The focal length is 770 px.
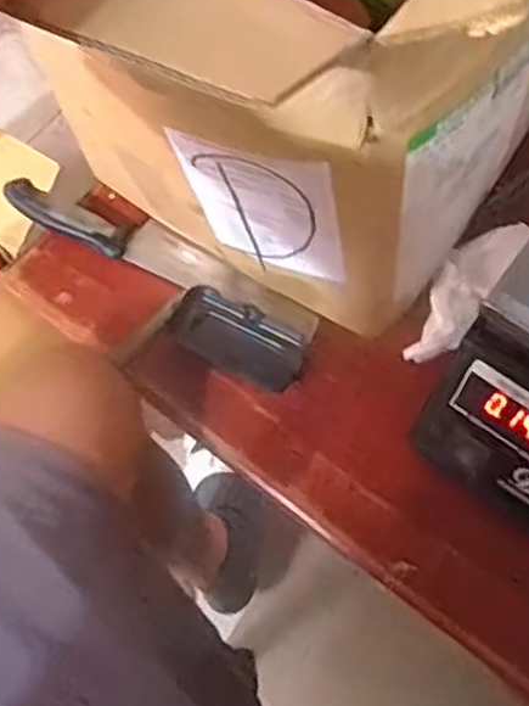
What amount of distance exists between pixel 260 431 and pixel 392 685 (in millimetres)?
405

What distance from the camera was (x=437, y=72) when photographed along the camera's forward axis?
365mm

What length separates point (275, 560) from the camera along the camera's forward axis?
975mm

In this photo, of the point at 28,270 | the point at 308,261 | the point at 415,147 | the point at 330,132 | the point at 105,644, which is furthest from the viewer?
the point at 28,270

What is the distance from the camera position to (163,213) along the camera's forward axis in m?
0.65

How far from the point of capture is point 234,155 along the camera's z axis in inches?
17.60

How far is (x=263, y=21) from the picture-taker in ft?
1.06

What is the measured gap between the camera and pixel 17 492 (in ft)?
1.68

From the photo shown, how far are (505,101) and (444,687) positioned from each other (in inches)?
23.95

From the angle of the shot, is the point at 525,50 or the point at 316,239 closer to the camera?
the point at 525,50

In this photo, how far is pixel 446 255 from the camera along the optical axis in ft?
2.02

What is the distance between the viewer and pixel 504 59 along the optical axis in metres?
0.41

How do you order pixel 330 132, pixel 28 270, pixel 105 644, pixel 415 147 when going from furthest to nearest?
pixel 28 270 > pixel 105 644 > pixel 415 147 > pixel 330 132

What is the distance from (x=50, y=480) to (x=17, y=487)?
20mm

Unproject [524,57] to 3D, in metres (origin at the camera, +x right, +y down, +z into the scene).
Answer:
(0.161, -0.182, 0.445)

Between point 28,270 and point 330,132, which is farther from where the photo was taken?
point 28,270

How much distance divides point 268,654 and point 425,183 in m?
0.67

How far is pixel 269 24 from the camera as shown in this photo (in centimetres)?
32.3

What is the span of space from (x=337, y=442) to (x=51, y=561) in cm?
21.4

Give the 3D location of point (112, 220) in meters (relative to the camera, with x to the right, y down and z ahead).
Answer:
(-0.132, -0.118, 0.684)

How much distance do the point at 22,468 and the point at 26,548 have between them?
0.05 metres

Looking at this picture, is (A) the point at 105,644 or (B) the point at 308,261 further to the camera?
(B) the point at 308,261

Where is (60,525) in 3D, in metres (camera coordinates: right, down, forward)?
(-0.120, 0.099, 0.500)
